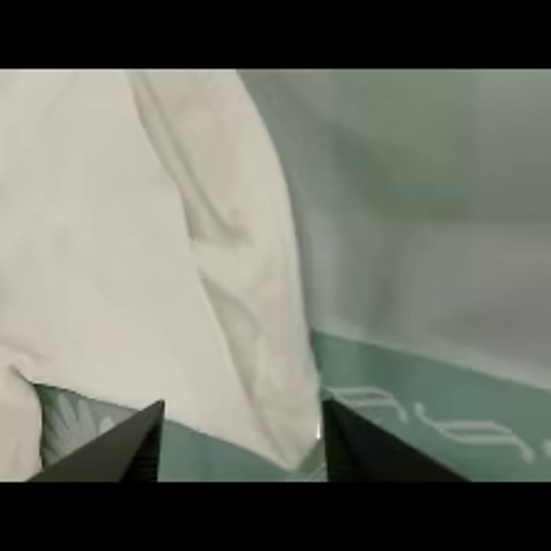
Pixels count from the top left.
Give me the range from the camera to the spot at (475, 436). Report lengths in cm.
=> About 16.6 cm
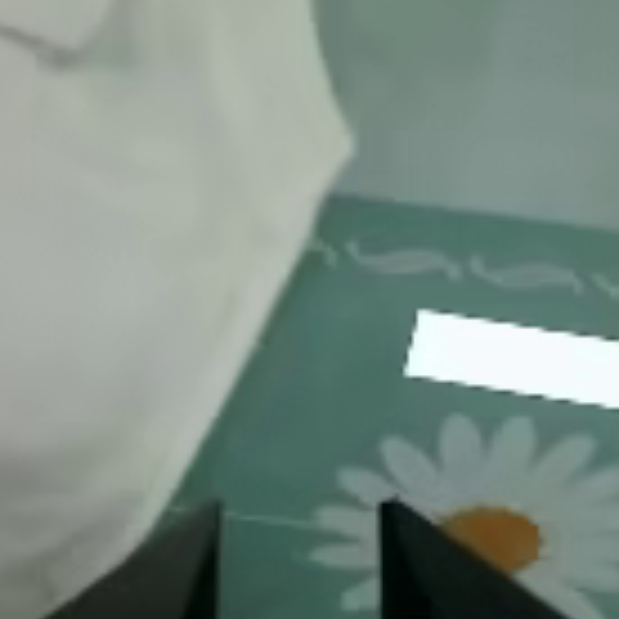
Give me the range from the camera to the spot at (549, 33). Report lengths in cm.
=> About 26.8 cm
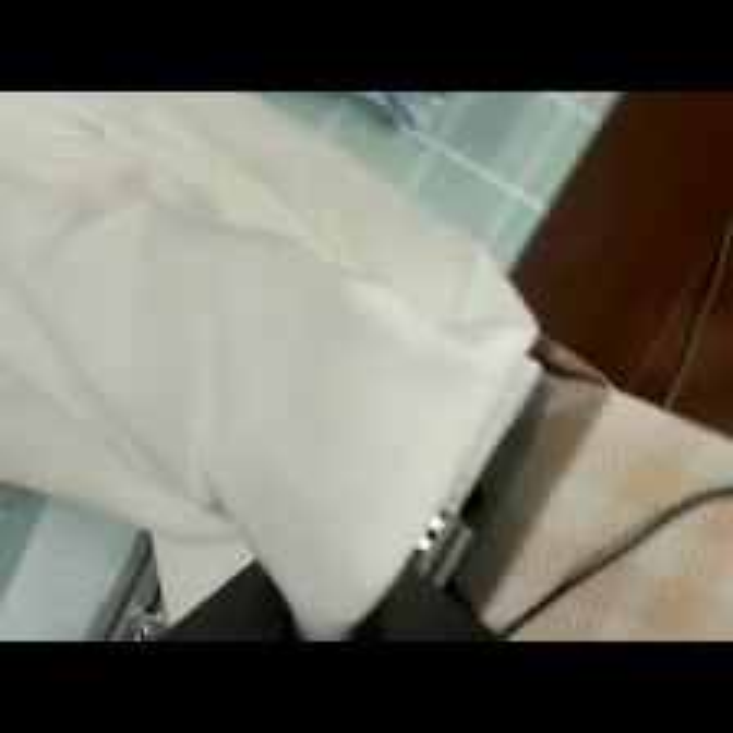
Give me the range from the camera to the spot at (152, 607). Report lengths in cm.
=> About 42.0 cm
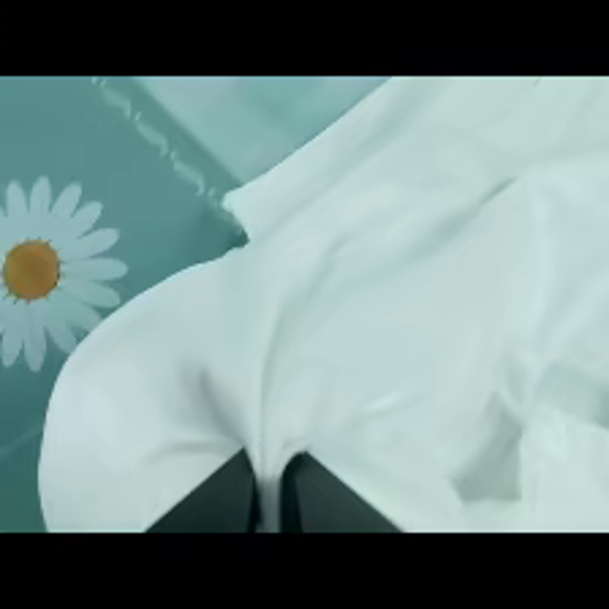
Give me the range from the camera to the spot at (31, 120). Report lengths in cm.
=> About 38.0 cm
